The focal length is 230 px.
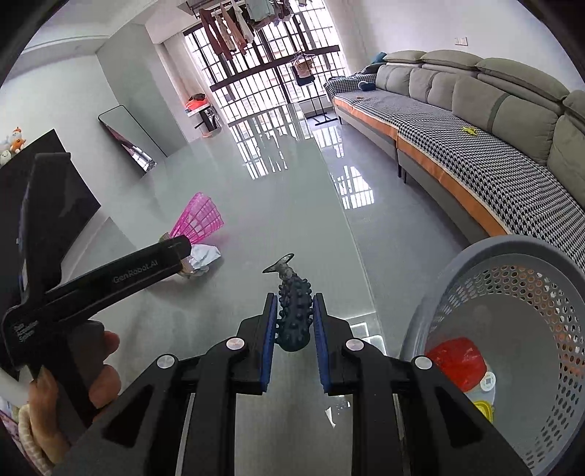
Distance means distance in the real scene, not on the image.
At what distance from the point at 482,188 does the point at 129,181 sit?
257.9 cm

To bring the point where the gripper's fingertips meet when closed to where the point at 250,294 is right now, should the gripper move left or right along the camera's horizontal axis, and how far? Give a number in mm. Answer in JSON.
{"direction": "left", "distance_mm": 39}

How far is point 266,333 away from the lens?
87mm

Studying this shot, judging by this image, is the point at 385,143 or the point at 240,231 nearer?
the point at 240,231

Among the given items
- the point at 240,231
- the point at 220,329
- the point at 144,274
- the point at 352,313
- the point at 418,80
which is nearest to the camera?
the point at 144,274

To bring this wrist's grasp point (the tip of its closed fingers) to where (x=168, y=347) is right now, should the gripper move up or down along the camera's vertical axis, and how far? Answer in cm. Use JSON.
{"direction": "down", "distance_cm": 5.5}

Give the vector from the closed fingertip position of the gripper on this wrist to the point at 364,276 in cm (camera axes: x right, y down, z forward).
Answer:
(5.3, -1.6, 3.6)

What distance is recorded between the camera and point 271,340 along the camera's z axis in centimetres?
8.6

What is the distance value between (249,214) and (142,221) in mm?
327

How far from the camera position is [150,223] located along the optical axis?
1.296 feet

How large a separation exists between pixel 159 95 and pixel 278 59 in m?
2.173

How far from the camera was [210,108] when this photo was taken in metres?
2.753

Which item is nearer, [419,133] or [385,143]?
[419,133]

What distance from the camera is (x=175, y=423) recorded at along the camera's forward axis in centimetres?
4.6

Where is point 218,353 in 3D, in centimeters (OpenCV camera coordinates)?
(-2.7, 3.7, 7.0)

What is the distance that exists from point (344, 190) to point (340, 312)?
4.962 ft

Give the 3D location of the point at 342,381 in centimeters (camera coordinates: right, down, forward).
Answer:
(1.6, 4.3, 6.4)

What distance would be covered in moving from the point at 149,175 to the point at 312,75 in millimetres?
2933

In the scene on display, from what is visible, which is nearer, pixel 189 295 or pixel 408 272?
pixel 189 295

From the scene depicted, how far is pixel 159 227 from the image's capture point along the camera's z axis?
1.173 ft

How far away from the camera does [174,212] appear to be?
381 mm

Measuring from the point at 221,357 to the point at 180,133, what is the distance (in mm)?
2535

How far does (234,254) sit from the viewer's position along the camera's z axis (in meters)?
0.233

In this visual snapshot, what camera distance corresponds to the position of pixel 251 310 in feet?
0.579

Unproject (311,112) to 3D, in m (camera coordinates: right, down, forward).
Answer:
(0.279, -2.230, 3.170)

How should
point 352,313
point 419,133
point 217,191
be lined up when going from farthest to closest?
point 419,133 > point 217,191 > point 352,313

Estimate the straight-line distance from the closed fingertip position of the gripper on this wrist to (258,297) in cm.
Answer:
6.3
